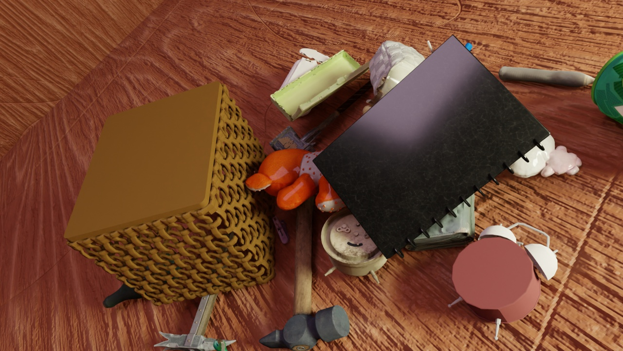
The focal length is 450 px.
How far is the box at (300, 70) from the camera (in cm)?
93.4
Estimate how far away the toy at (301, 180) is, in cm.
67.9
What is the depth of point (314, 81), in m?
0.815
